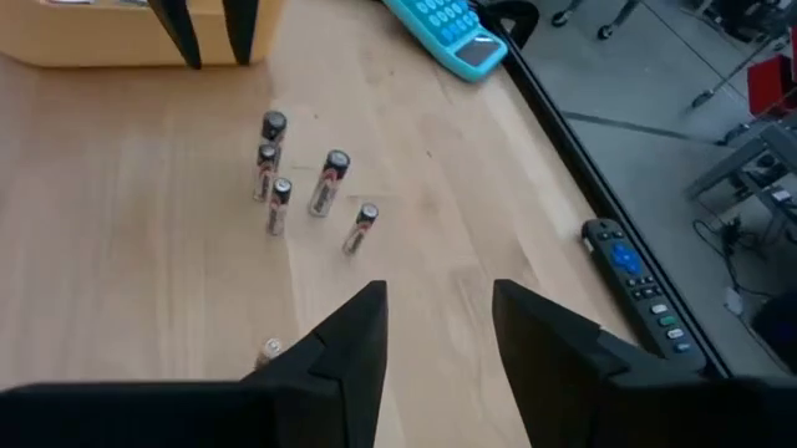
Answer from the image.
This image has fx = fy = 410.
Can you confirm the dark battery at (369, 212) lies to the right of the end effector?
No.
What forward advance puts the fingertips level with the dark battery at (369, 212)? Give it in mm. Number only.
125
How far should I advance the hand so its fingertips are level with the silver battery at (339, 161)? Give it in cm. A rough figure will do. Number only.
14
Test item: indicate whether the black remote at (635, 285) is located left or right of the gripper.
right
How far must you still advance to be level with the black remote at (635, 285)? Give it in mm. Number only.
189
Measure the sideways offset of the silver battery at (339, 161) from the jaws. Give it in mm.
47 to the left
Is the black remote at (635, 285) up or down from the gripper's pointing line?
down
